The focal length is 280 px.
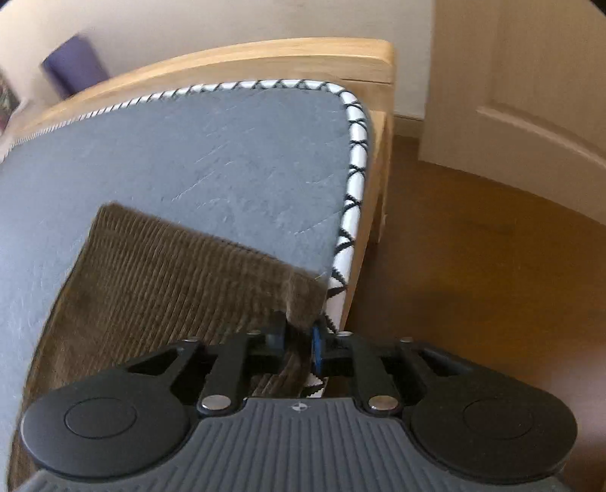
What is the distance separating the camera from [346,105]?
0.29 meters

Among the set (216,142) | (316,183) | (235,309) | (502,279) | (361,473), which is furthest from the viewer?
(502,279)

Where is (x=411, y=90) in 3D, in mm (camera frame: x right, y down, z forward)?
(309, -480, 670)

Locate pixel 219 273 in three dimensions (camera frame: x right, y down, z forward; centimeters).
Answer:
(-5.7, 1.1, 18.9)

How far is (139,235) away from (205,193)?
0.08 meters

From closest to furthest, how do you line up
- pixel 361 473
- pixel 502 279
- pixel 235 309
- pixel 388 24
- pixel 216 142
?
pixel 361 473 → pixel 235 309 → pixel 216 142 → pixel 388 24 → pixel 502 279

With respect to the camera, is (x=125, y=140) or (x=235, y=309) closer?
(x=235, y=309)

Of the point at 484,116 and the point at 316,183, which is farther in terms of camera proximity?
the point at 484,116

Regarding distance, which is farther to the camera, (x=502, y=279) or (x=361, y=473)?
(x=502, y=279)

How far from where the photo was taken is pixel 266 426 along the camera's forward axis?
2.00 inches

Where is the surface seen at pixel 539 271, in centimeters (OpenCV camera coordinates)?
(71.4, 4.2, 64.0)

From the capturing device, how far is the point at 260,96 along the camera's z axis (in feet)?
1.11

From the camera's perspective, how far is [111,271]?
0.703 ft

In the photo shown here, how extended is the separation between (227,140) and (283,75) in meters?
0.13

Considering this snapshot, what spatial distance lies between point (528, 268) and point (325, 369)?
86.9cm

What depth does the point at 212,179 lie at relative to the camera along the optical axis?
269 millimetres

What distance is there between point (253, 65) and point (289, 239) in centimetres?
28.8

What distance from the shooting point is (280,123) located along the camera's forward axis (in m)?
0.30

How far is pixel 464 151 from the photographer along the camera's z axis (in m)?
0.75

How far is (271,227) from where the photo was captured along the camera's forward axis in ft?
0.74

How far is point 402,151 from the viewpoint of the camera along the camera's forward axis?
908mm

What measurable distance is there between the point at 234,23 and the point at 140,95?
1.353 feet

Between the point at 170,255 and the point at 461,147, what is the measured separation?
0.88 meters
